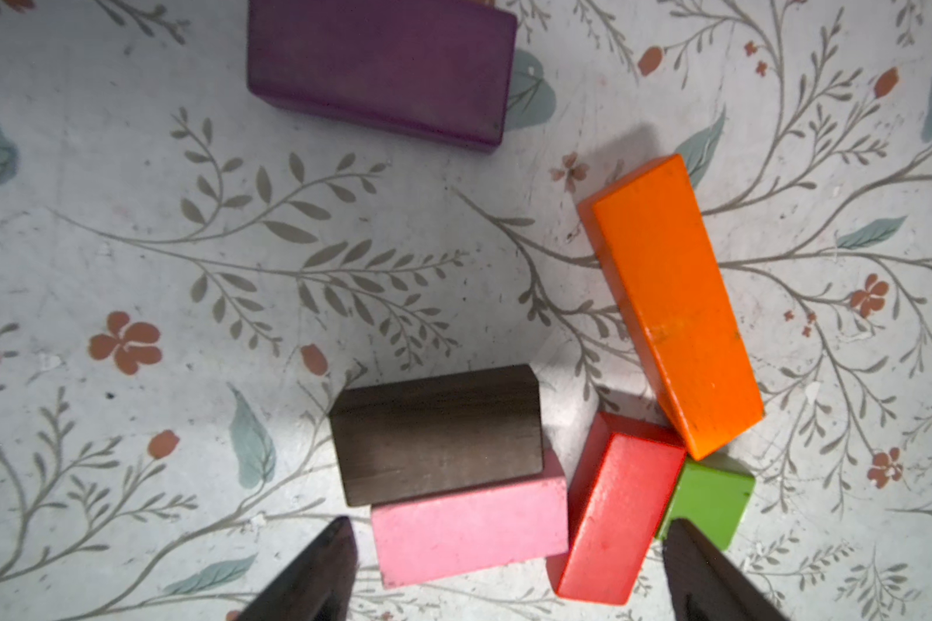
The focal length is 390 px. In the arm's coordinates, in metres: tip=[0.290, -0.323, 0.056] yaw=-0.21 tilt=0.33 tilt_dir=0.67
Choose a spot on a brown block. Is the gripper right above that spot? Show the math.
Brown block: at (439, 433)
Where the gripper would land: (494, 472)
Gap right in the picture: about -0.016 m
Gap up in the picture: about 0.014 m
Picture right, in the arm's axes = (cos(yaw), sin(yaw)) = (cos(-0.21), sin(-0.21)) = (0.978, -0.208)
Picture up, in the arm's axes = (-sin(yaw), cos(yaw)) = (0.208, 0.978)
Move = gap right * picture right + gap up * picture up = -0.016 * (0.978, -0.208) + 0.014 * (0.208, 0.978) = (-0.013, 0.017) m
New position = tip + move = (0.290, -0.323) + (-0.013, 0.017) = (0.277, -0.306) m
Distance to move = sqrt((-0.013)^2 + 0.017^2) = 0.021 m
Lined up (within 0.02 m)? 0.021 >= 0.02, so no
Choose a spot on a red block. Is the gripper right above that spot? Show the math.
Red block: at (614, 511)
Where the gripper would land: (494, 472)
Gap right in the picture: about 0.039 m
Gap up in the picture: about -0.017 m
Picture right, in the arm's axes = (cos(yaw), sin(yaw)) = (cos(-0.21), sin(-0.21)) = (0.978, -0.208)
Picture up, in the arm's axes = (-sin(yaw), cos(yaw)) = (0.208, 0.978)
Move = gap right * picture right + gap up * picture up = 0.039 * (0.978, -0.208) + (-0.017) * (0.208, 0.978) = (0.035, -0.025) m
New position = tip + move = (0.290, -0.323) + (0.035, -0.025) = (0.325, -0.348) m
Distance to move = sqrt(0.035^2 + (-0.025)^2) = 0.043 m
Lined up (within 0.02 m)? 0.043 >= 0.02, so no
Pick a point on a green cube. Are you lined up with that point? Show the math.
Green cube: at (712, 499)
Where the gripper would land: (494, 472)
Gap right in the picture: about 0.075 m
Gap up in the picture: about -0.018 m
Picture right, in the arm's axes = (cos(yaw), sin(yaw)) = (cos(-0.21), sin(-0.21)) = (0.978, -0.208)
Picture up, in the arm's axes = (-sin(yaw), cos(yaw)) = (0.208, 0.978)
Move = gap right * picture right + gap up * picture up = 0.075 * (0.978, -0.208) + (-0.018) * (0.208, 0.978) = (0.070, -0.033) m
New position = tip + move = (0.290, -0.323) + (0.070, -0.033) = (0.360, -0.356) m
Distance to move = sqrt(0.070^2 + (-0.033)^2) = 0.077 m
Lined up (within 0.02 m)? 0.077 >= 0.02, so no
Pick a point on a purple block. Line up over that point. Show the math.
Purple block: at (376, 56)
Where the gripper would land: (494, 472)
Gap right in the picture: about -0.028 m
Gap up in the picture: about 0.106 m
Picture right, in the arm's axes = (cos(yaw), sin(yaw)) = (cos(-0.21), sin(-0.21)) = (0.978, -0.208)
Picture up, in the arm's axes = (-sin(yaw), cos(yaw)) = (0.208, 0.978)
Move = gap right * picture right + gap up * picture up = -0.028 * (0.978, -0.208) + 0.106 * (0.208, 0.978) = (-0.005, 0.109) m
New position = tip + move = (0.290, -0.323) + (-0.005, 0.109) = (0.285, -0.214) m
Distance to move = sqrt((-0.005)^2 + 0.109^2) = 0.109 m
Already lined up (within 0.02 m)? 0.109 >= 0.02, so no
